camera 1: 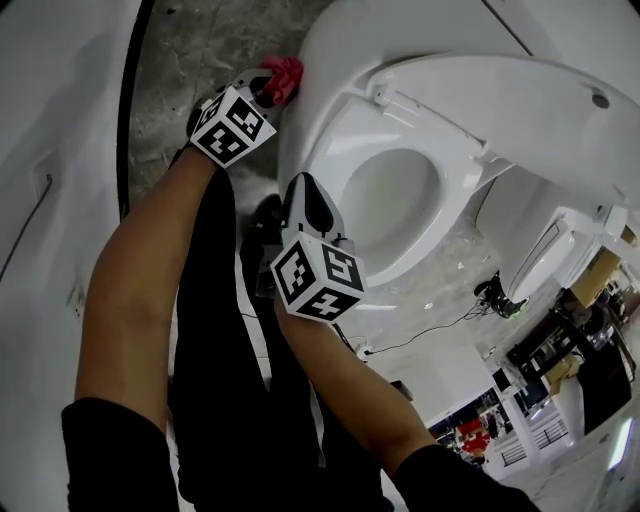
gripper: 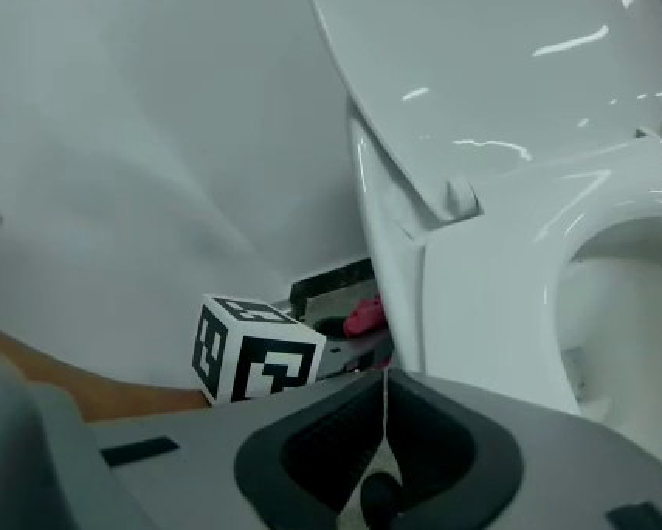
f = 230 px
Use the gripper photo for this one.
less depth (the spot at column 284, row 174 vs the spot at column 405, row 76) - the spot at column 405, row 76
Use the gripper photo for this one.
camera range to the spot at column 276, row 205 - 627 mm
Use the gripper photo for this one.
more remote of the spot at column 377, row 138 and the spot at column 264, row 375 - the spot at column 377, row 138
